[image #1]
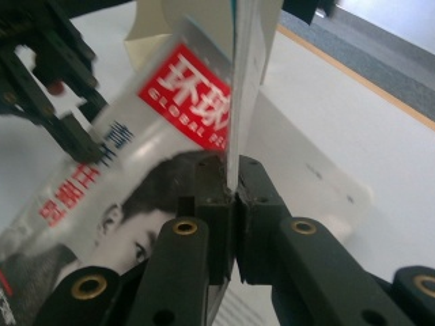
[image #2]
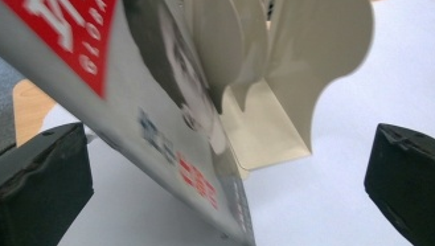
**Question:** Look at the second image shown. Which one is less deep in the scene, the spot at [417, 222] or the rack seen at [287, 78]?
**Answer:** The spot at [417, 222]

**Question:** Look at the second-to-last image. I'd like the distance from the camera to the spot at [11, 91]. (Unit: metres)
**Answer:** 0.171 meters

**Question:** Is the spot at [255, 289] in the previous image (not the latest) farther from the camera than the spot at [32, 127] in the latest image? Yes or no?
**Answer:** No

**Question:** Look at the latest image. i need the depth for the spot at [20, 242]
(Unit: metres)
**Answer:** 0.059 meters

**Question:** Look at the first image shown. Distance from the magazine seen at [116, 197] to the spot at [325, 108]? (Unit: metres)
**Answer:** 0.288 meters

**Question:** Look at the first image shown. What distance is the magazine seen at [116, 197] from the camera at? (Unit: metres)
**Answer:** 0.201 meters

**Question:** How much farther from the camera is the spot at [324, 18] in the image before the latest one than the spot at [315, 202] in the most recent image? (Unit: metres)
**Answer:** 1.619 meters

